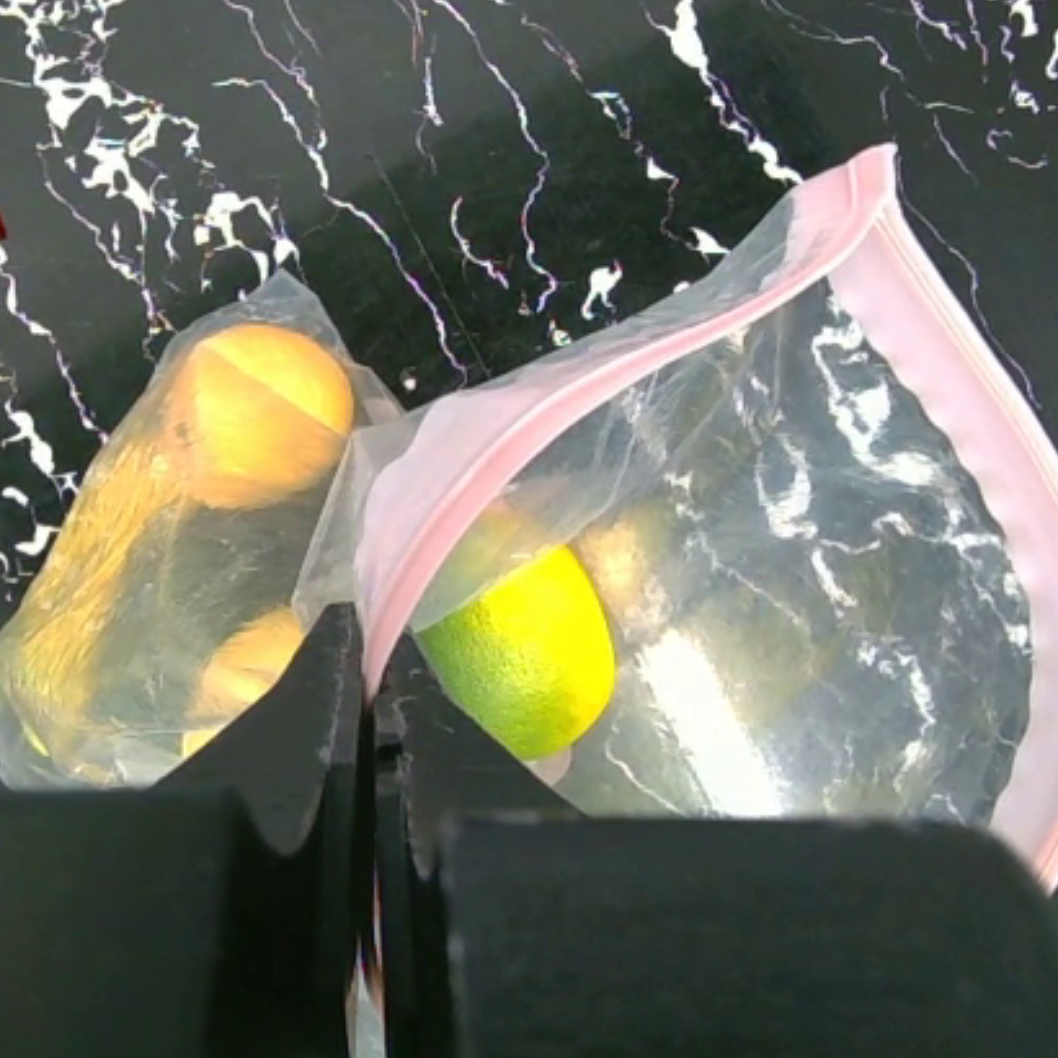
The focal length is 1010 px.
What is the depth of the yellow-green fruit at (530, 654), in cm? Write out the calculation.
Physical size ~ 3.7 cm
Endpoints: (488, 590), (582, 732)
Apparent size = sqrt((582 - 488)**2 + (732 - 590)**2) = 170 px
Distance from the camera = focal length * physical size / apparent size = 1010 * 3.7 / 170 = 22.0 cm
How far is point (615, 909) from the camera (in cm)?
3.3
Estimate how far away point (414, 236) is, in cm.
39.3
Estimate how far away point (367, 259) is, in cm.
39.5
